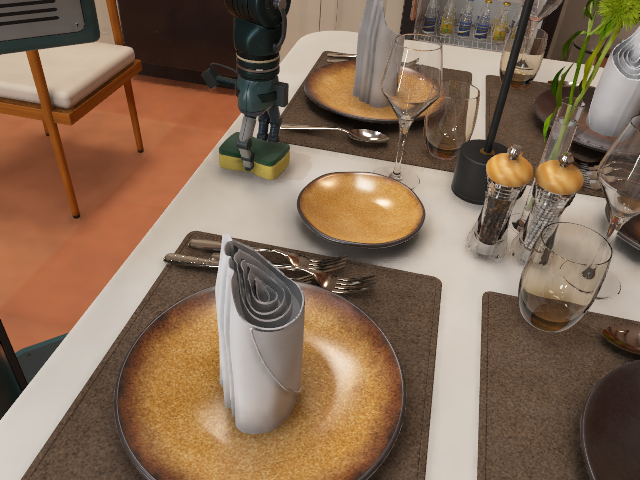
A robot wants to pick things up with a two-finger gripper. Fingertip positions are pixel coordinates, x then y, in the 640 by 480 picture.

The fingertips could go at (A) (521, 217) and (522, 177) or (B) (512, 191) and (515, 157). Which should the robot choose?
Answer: B

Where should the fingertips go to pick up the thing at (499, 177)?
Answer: [[484, 160], [530, 184]]

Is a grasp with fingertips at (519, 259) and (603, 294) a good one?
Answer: Yes

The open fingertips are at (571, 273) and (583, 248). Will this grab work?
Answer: No

